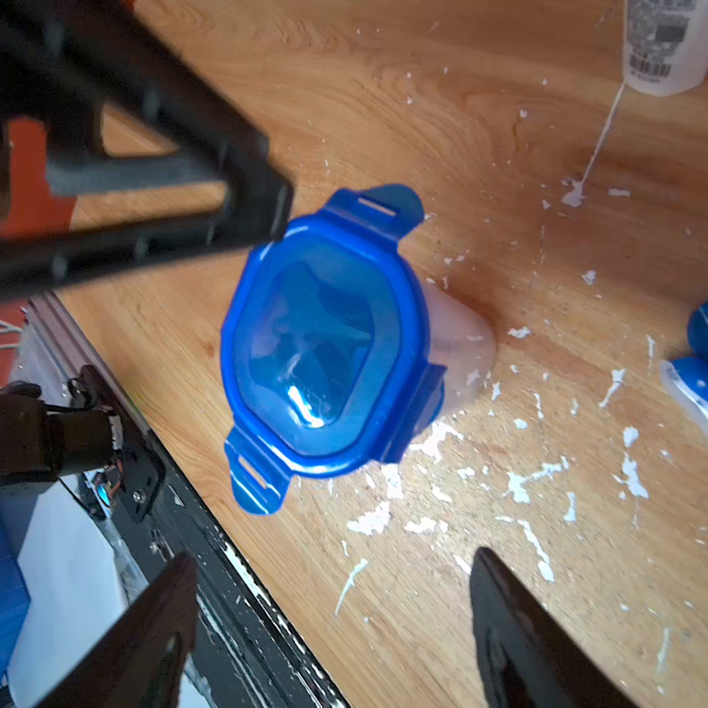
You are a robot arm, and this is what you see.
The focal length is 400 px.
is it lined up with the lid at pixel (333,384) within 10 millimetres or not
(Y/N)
N
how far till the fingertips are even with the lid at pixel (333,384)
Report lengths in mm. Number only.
46
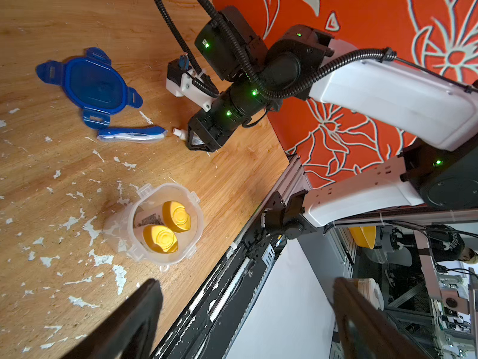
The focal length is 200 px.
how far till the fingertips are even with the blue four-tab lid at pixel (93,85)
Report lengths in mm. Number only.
272
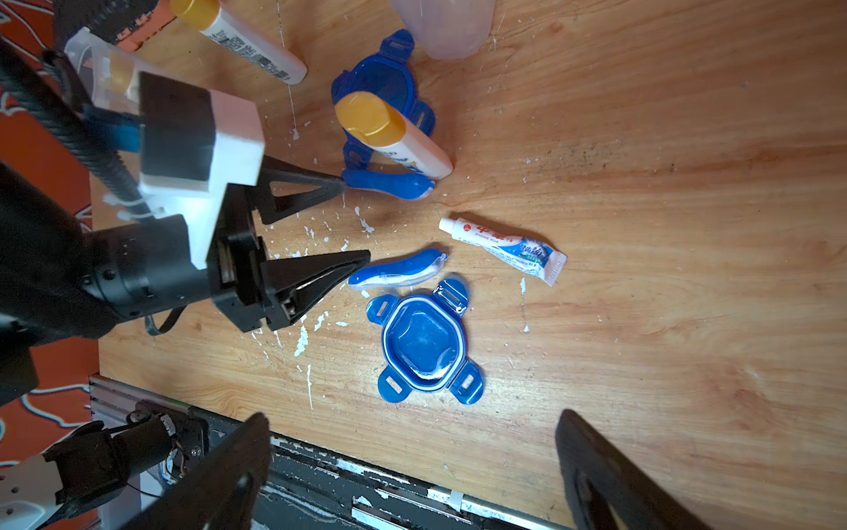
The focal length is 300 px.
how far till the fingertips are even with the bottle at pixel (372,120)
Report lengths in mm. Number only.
121
